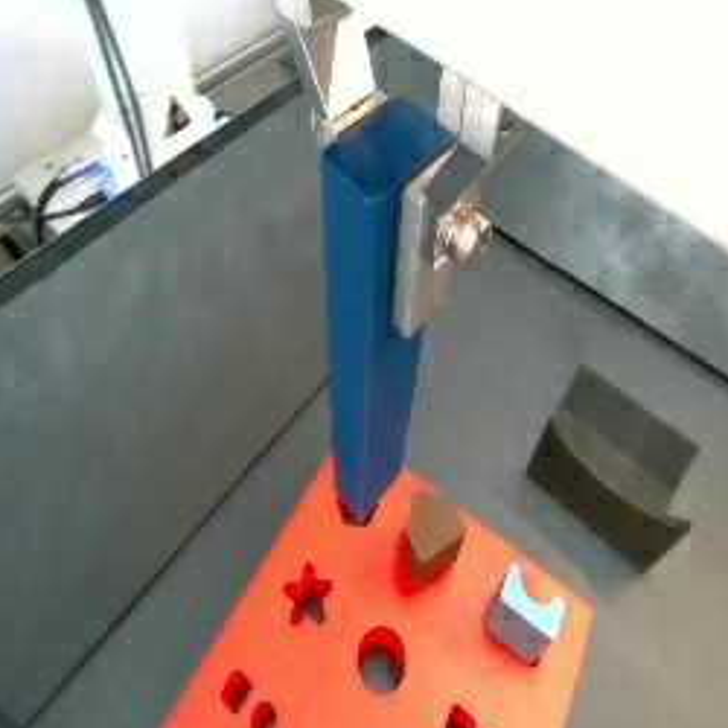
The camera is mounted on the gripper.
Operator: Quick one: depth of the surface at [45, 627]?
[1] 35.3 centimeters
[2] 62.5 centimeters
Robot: [1] 35.3 centimeters
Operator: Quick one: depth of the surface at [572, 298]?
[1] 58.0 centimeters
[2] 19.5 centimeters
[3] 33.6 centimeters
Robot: [1] 58.0 centimeters
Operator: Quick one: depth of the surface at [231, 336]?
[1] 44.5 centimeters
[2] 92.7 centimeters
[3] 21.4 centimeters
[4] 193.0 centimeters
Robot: [1] 44.5 centimeters
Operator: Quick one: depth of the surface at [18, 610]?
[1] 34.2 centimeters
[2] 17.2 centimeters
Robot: [1] 34.2 centimeters
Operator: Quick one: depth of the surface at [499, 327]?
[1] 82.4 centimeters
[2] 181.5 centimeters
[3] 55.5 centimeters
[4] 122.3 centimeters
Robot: [3] 55.5 centimeters
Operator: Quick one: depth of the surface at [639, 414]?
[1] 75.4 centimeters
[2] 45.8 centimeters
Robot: [2] 45.8 centimeters
